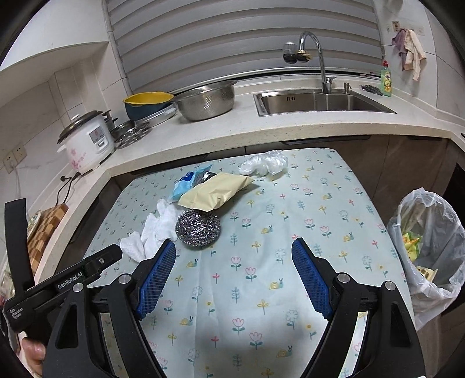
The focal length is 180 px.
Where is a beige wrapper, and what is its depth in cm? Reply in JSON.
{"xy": [210, 194], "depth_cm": 30.7}
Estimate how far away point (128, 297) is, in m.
0.064
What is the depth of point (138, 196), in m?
0.485
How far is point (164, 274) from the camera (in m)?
0.094
